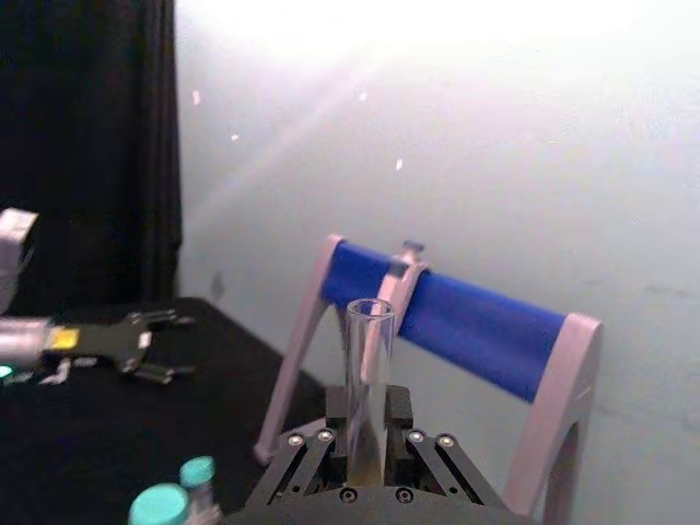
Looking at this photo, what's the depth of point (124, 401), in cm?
Approx. 59.0cm
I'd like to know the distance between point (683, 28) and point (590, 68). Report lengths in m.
Approx. 0.065m
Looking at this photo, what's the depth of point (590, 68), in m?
Approx. 0.378m
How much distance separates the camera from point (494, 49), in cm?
Approx. 44.0cm
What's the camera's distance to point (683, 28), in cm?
Approx. 33.0cm
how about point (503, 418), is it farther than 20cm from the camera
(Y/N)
Y
